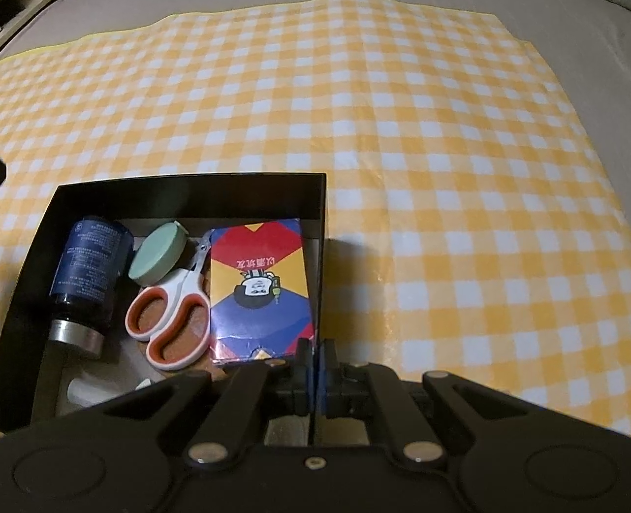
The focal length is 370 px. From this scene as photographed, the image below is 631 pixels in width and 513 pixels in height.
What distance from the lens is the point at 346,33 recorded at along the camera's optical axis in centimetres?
38.2

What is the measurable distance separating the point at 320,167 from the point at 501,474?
10.44 inches

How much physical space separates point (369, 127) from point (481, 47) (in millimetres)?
237

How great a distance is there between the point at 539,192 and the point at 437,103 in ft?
0.429

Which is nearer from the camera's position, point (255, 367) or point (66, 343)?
point (255, 367)

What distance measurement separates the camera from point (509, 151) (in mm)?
292

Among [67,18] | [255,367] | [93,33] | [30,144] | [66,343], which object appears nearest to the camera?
[255,367]

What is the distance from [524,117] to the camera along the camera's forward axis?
315 mm

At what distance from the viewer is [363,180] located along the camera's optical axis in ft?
0.914

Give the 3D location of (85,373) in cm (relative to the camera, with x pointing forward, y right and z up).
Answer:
(21.4, -16.4, -8.3)

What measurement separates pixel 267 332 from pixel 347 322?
2.20 inches

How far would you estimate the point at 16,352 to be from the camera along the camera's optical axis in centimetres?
17.2

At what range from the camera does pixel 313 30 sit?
39.3 centimetres

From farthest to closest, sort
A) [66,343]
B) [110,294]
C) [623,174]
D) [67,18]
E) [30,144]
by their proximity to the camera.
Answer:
[67,18], [30,144], [623,174], [110,294], [66,343]

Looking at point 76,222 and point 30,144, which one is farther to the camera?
point 30,144

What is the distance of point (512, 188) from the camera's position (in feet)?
0.889

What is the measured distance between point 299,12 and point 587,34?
1.694 feet

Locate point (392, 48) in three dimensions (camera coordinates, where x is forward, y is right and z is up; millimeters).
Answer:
(365, 88, 240)

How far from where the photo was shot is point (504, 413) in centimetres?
6.6

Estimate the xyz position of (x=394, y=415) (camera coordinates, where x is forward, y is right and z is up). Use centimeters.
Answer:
(6.8, 1.6, -3.3)

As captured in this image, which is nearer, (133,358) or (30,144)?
(133,358)

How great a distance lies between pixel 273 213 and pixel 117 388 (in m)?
0.159

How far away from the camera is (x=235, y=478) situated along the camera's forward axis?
0.162ft
